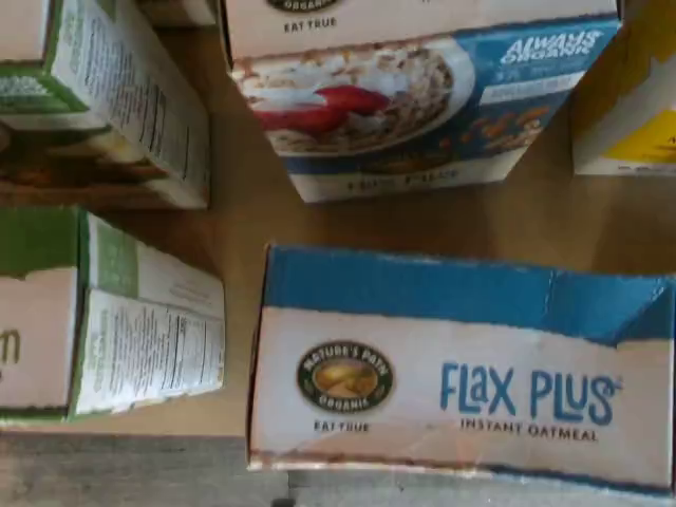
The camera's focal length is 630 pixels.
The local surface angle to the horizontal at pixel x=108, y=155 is 89 deg.
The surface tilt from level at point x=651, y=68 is 89 deg.
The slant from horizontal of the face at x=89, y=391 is 89 deg.
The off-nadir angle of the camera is 8 deg.
